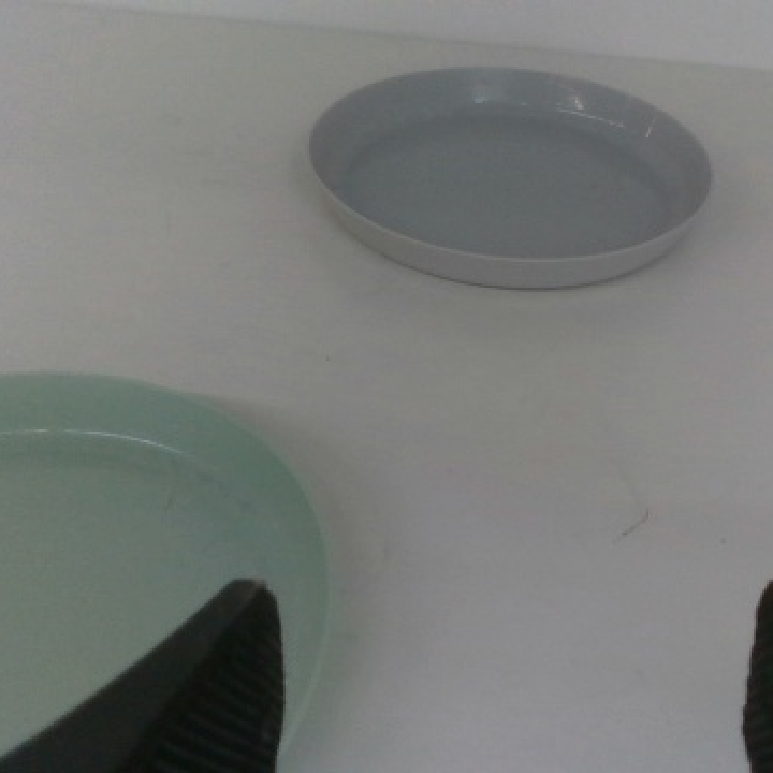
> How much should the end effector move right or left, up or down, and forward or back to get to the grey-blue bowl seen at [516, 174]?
Estimate: 1.6 cm right, 0.7 cm up and 38.7 cm forward.
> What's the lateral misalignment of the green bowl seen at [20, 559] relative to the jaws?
About 13.4 cm left, I think.
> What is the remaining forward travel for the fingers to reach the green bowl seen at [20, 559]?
About 14.1 cm.
